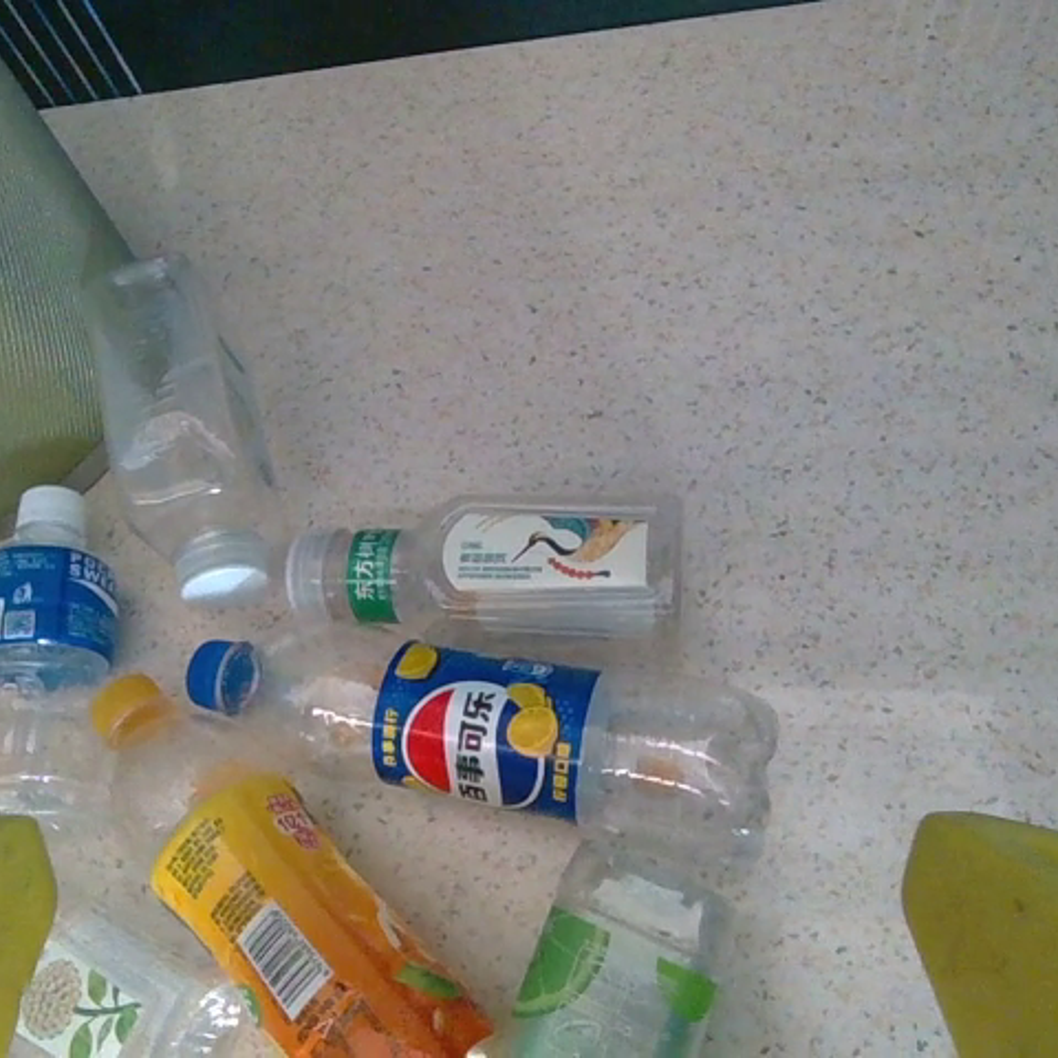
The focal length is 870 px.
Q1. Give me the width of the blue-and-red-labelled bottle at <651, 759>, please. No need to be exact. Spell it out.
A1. fifty-three millimetres

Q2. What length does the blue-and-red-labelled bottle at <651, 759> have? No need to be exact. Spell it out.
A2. two hundred twenty-seven millimetres

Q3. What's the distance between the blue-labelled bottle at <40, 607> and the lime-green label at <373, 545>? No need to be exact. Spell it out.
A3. one hundred forty-seven millimetres

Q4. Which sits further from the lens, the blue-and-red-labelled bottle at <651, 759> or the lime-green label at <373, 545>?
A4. the lime-green label

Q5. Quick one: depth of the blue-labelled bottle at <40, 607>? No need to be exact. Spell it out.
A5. three hundred sixty-six millimetres

